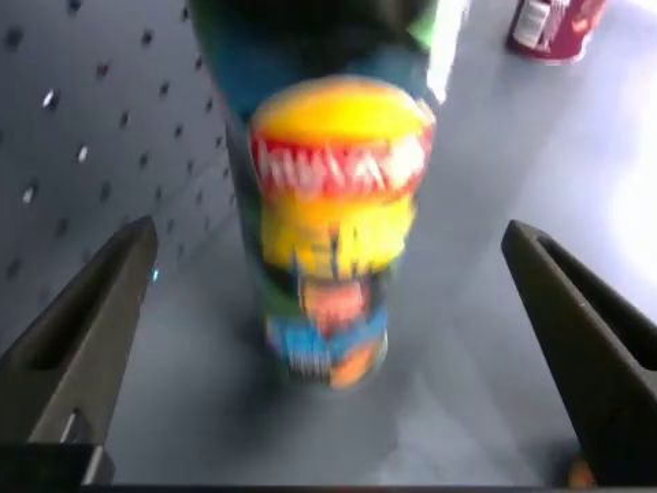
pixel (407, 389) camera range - 0.226 m
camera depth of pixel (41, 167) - 0.192 m
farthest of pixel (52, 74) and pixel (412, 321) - pixel (412, 321)
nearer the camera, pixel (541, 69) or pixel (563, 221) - pixel (563, 221)
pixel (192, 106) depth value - 0.251 m
